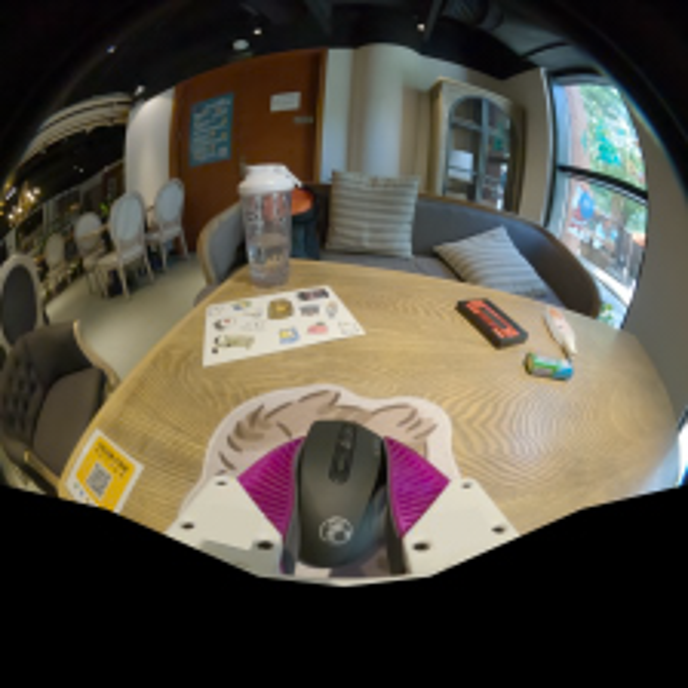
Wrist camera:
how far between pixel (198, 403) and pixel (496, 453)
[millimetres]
approximately 318 mm
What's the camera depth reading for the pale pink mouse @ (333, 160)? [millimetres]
I can't answer that: there isn't a pale pink mouse in the photo.
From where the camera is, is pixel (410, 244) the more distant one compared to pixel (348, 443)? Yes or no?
yes
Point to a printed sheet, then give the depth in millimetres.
(281, 320), 390 mm
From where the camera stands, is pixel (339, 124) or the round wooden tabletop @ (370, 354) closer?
the round wooden tabletop @ (370, 354)
